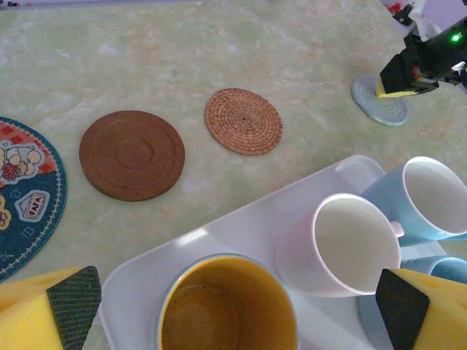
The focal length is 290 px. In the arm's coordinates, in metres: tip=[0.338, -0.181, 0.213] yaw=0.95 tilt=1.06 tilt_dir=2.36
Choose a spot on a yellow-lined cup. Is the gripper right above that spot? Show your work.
Yellow-lined cup: pixel (228, 313)
Spot straight below the gripper: (178, 310)
Error right in the picture ≈ 0.046 m
Error up in the picture ≈ 0.000 m
Picture right, in the arm's axes = (cos(yaw), sin(yaw)) = (cos(0.95), sin(0.95)) = (0.582, 0.813)
Picture up, in the arm's axes = (-sin(yaw), cos(yaw)) = (-0.813, 0.582)
Move = error right × picture right + error up × picture up = 0.046 × (0.582, 0.813) + 0.000 × (-0.813, 0.582) = (0.027, 0.037) m
Target = tip + move = (0.338, -0.181) + (0.027, 0.037) = (0.365, -0.144) m
Distance to move = √(0.027² + 0.037²) = 0.046 m
Lined up (within 0.02 m)? 0.046 ≥ 0.02, so no
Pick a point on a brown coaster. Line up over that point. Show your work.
Brown coaster: pixel (132, 154)
Spot straight below the gripper: (178, 310)
Error right in the picture ≈ -0.066 m
Error up in the picture ≈ 0.151 m
Picture right, in the arm's axes = (cos(yaw), sin(yaw)) = (cos(0.95), sin(0.95)) = (0.582, 0.813)
Picture up, in the arm's axes = (-sin(yaw), cos(yaw)) = (-0.813, 0.582)
Move = error right × picture right + error up × picture up = -0.066 × (0.582, 0.813) + 0.151 × (-0.813, 0.582) = (-0.161, 0.034) m
Target = tip + move = (0.338, -0.181) + (-0.161, 0.034) = (0.177, -0.147) m
Distance to move = √((-0.161)² + 0.034²) = 0.165 m
Lined up already (within 0.02 m)? 0.165 ≥ 0.02, so no
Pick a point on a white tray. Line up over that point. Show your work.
White tray: pixel (240, 227)
Spot straight below the gripper: (178, 310)
Error right in the picture ≈ 0.058 m
Error up in the picture ≈ 0.086 m
Picture right, in the arm's axes = (cos(yaw), sin(yaw)) = (cos(0.95), sin(0.95)) = (0.582, 0.813)
Picture up, in the arm's axes = (-sin(yaw), cos(yaw)) = (-0.813, 0.582)
Move = error right × picture right + error up × picture up = 0.058 × (0.582, 0.813) + 0.086 × (-0.813, 0.582) = (-0.036, 0.097) m
Target = tip + move = (0.338, -0.181) + (-0.036, 0.097) = (0.302, -0.084) m
Distance to move = √((-0.036)² + 0.097²) = 0.103 m
Lined up already (within 0.02 m)? 0.103 ≥ 0.02, so no
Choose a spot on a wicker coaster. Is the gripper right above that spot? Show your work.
Wicker coaster: pixel (243, 120)
Spot straight below the gripper: (178, 310)
Error right in the picture ≈ 0.060 m
Error up in the picture ≈ 0.232 m
Picture right, in the arm's axes = (cos(yaw), sin(yaw)) = (cos(0.95), sin(0.95)) = (0.582, 0.813)
Picture up, in the arm's axes = (-sin(yaw), cos(yaw)) = (-0.813, 0.582)
Move = error right × picture right + error up × picture up = 0.060 × (0.582, 0.813) + 0.232 × (-0.813, 0.582) = (-0.154, 0.184) m
Target = tip + move = (0.338, -0.181) + (-0.154, 0.184) = (0.184, 0.003) m
Distance to move = √((-0.154)² + 0.184²) = 0.240 m
Lined up (within 0.02 m)? 0.240 ≥ 0.02, so no
